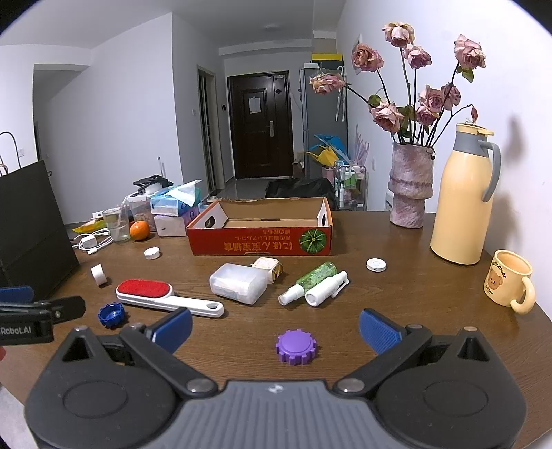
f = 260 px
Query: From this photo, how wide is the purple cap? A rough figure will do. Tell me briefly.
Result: Maybe 5 centimeters.
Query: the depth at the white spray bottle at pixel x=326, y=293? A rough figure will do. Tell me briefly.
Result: Close to 41 centimeters.
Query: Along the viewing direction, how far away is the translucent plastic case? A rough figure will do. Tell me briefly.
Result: 42 centimeters from the camera.
